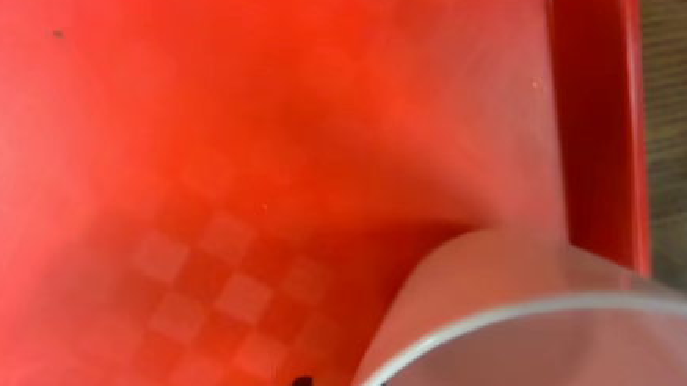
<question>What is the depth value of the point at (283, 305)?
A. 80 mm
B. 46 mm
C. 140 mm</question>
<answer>C. 140 mm</answer>
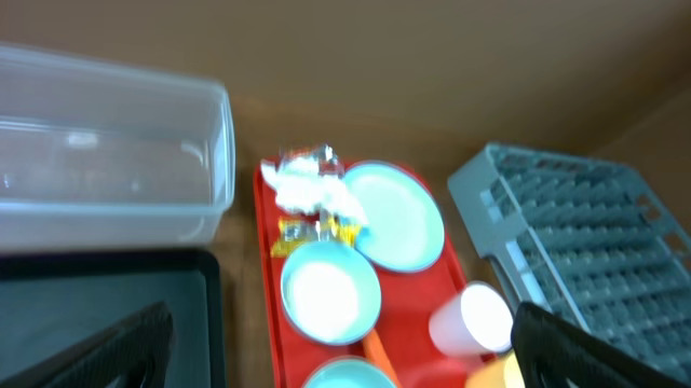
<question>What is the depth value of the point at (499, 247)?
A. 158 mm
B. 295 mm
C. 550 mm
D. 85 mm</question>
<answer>C. 550 mm</answer>
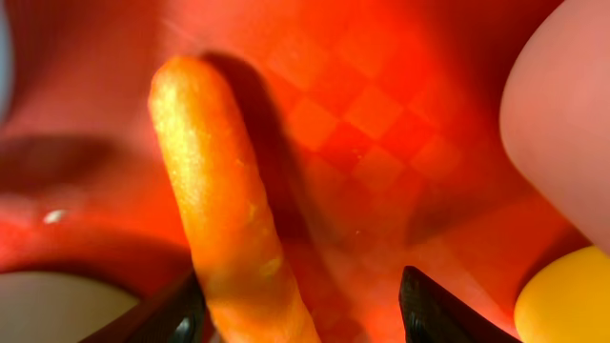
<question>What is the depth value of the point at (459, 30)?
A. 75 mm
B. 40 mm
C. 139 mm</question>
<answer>A. 75 mm</answer>
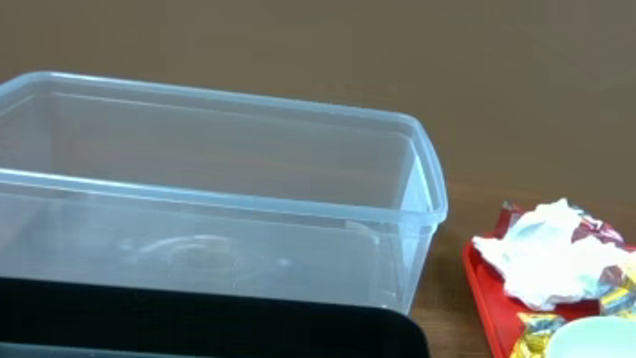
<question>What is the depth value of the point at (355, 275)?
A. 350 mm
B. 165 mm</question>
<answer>A. 350 mm</answer>
